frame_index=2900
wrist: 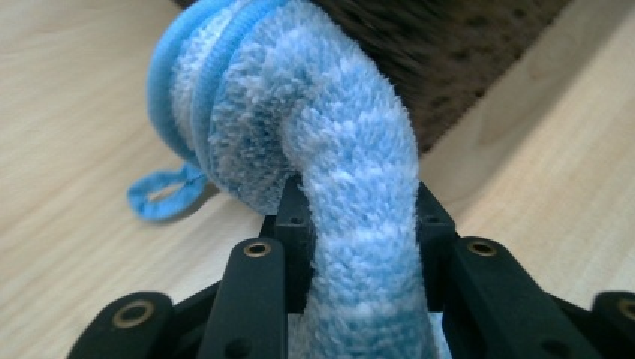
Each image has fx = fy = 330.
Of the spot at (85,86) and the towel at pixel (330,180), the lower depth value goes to the towel at pixel (330,180).
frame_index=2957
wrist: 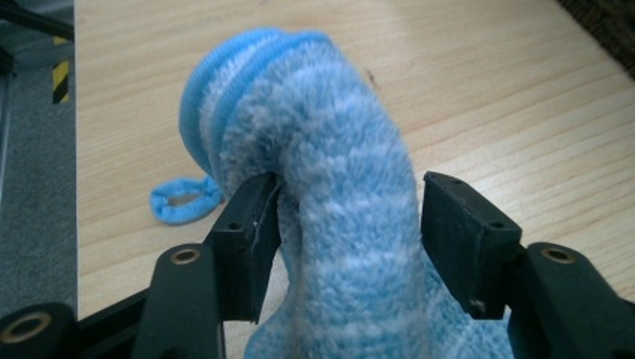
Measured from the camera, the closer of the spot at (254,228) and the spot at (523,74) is the spot at (254,228).
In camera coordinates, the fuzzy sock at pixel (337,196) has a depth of 3.0 inches.
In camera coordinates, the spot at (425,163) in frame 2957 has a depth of 6.3 inches.
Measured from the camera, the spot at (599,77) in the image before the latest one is 7.2 inches away.
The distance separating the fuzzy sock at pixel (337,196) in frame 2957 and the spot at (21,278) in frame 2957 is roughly 41.2 inches.
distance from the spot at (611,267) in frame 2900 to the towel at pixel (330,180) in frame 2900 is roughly 5.8 inches
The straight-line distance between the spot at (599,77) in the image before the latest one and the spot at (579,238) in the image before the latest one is 4.0 inches.
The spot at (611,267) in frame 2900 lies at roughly 5.6 inches from the camera.
